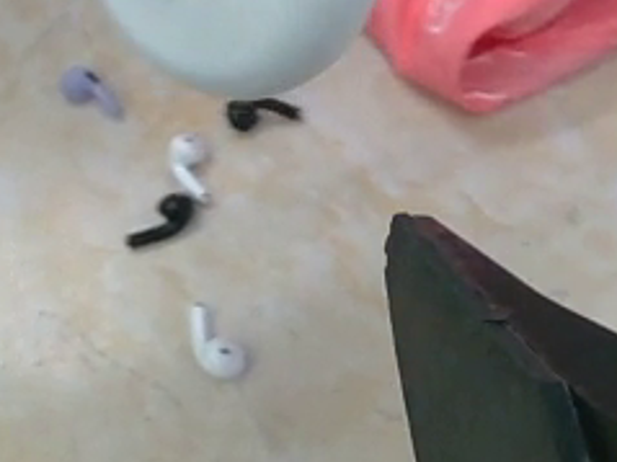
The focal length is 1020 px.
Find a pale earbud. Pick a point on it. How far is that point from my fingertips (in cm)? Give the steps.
Where the fingertips would meet: pixel (191, 236), depth ≈ 14.9 cm
Pale earbud: pixel (220, 354), depth ≈ 37.8 cm
Forward = object depth − fingertip depth = 37.8 − 14.9 = 22.9 cm
Right of the fingertips ≈ 0.5 cm
Down from the fingertips ≈ 7.5 cm
Total distance = √(forward² + right² + down²) = √(22.9² + 0.5² + 7.5²) = 24.1 cm
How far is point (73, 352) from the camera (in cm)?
39.1
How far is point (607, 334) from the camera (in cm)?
9.8
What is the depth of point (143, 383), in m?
0.381
